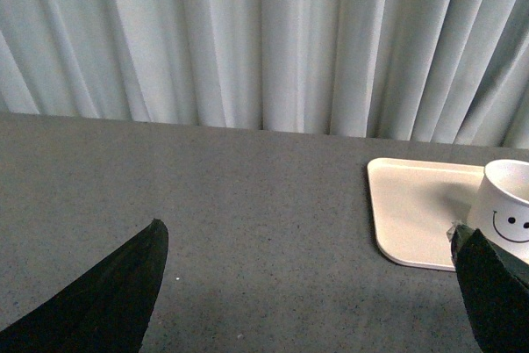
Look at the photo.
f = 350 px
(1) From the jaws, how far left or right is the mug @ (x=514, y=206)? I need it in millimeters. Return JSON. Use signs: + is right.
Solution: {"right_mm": 237}
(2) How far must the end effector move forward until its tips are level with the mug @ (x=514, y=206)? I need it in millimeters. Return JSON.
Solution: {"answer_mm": 206}
